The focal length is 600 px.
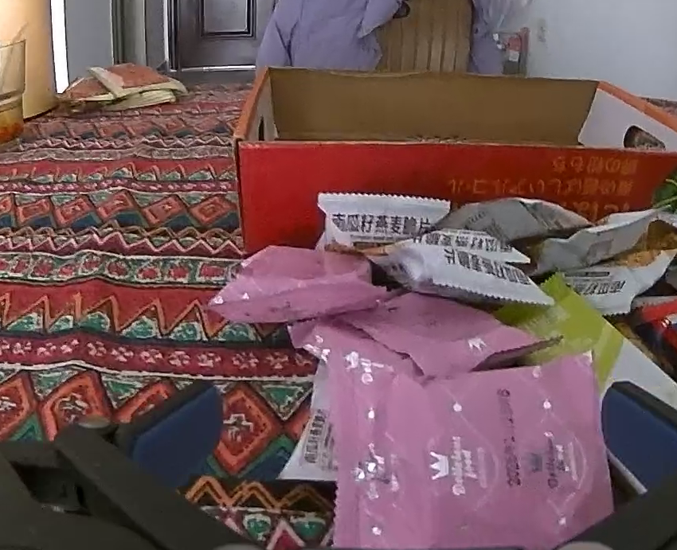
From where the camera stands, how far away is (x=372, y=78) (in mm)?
520

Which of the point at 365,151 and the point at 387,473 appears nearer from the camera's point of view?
the point at 387,473

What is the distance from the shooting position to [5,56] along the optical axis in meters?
0.498

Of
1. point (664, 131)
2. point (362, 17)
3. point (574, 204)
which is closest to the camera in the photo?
point (574, 204)

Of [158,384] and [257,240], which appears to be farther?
[257,240]

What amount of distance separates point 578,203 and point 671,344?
0.474ft

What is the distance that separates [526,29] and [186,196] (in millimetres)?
2011

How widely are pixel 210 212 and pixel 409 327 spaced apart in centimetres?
20.9

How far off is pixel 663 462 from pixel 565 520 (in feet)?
0.222

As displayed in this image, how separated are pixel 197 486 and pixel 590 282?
0.205m

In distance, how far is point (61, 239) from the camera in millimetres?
365

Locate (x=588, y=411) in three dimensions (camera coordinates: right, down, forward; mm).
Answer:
(78, 45, 174)

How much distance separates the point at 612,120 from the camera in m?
0.498

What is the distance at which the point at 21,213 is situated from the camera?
0.398m

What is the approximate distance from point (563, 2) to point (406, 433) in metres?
1.967

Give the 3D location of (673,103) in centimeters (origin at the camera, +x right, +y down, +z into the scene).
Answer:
(51.7, -26.5, 79.5)

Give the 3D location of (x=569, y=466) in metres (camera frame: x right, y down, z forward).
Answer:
(0.068, 0.059, 0.164)

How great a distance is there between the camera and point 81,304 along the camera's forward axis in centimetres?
29.6

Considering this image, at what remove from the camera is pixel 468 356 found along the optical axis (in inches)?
8.42

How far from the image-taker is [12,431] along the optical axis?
0.215 meters

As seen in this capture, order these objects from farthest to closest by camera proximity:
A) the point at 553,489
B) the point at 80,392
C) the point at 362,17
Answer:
the point at 362,17
the point at 80,392
the point at 553,489

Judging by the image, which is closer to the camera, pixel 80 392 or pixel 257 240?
pixel 80 392

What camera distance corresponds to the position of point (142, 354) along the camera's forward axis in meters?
0.267
